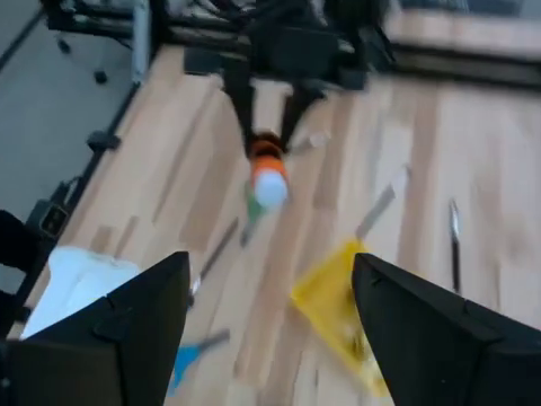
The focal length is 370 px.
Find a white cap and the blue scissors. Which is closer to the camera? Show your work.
White cap: at (272, 186), depth ≈ 32.1 cm
Blue scissors: at (191, 351), depth ≈ 47.1 cm
Depths: 32.1 < 47.1
Closer to the camera: white cap
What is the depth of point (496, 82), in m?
0.613
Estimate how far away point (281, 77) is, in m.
0.344
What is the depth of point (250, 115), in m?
0.356
